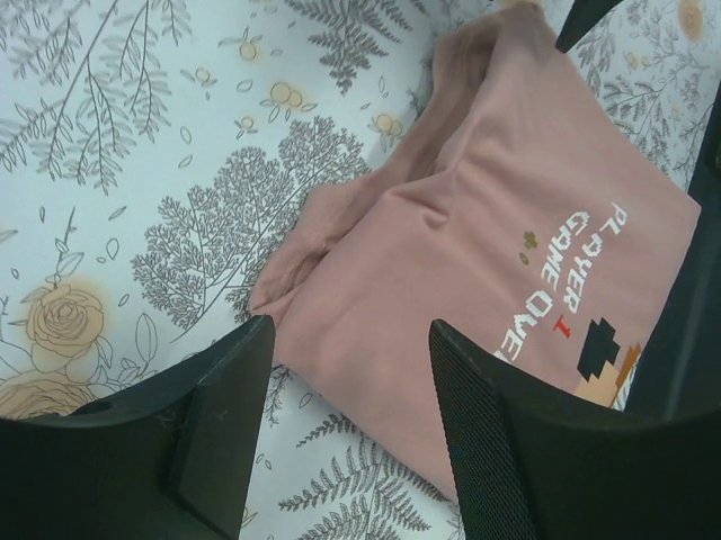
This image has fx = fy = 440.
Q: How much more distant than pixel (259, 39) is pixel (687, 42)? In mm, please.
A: 175
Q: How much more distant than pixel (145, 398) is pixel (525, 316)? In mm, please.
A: 153
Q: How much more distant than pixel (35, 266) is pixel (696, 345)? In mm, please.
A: 205
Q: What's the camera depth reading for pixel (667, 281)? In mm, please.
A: 286
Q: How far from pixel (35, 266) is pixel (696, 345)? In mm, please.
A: 474
